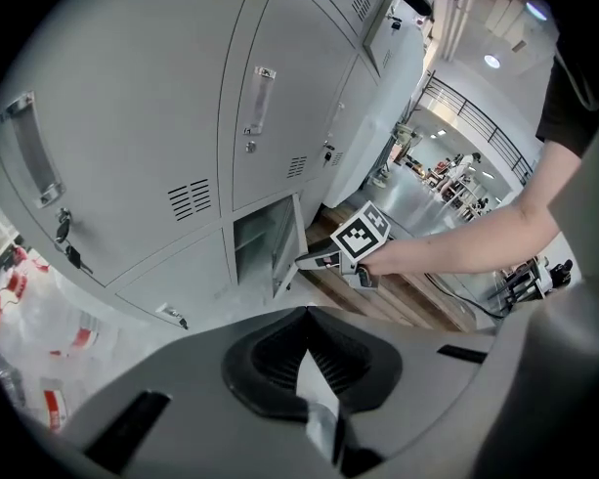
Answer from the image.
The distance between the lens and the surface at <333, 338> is 7.7 cm.
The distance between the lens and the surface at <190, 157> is 16.6 cm.
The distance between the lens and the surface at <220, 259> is 39.7 cm.
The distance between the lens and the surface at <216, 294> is 51.3 cm.
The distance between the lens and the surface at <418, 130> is 348.3 cm.
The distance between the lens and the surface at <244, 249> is 77.3 cm.
